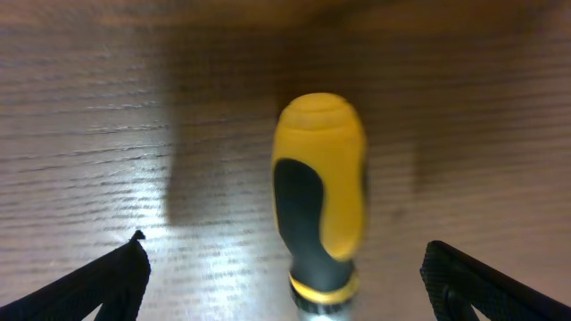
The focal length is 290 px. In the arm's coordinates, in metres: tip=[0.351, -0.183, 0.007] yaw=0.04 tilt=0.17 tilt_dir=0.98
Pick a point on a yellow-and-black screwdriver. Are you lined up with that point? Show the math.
Yellow-and-black screwdriver: at (319, 142)
Going straight down, the gripper lands at: (277, 230)
Gap right in the picture ~ 0.009 m
Gap up in the picture ~ 0.044 m
Picture right, in the arm's axes = (cos(yaw), sin(yaw)) = (cos(0.04), sin(0.04)) = (0.999, 0.040)
Picture up, in the arm's axes = (-sin(yaw), cos(yaw)) = (-0.040, 0.999)
Move = gap right * picture right + gap up * picture up = 0.009 * (0.999, 0.040) + 0.044 * (-0.040, 0.999) = (0.007, 0.044) m
Target = tip + move = (0.351, -0.183) + (0.007, 0.044) = (0.358, -0.139) m
Distance to move = sqrt(0.007**2 + 0.044**2) = 0.045 m
Lined up (within 0.02 m)? 0.045 >= 0.02, so no
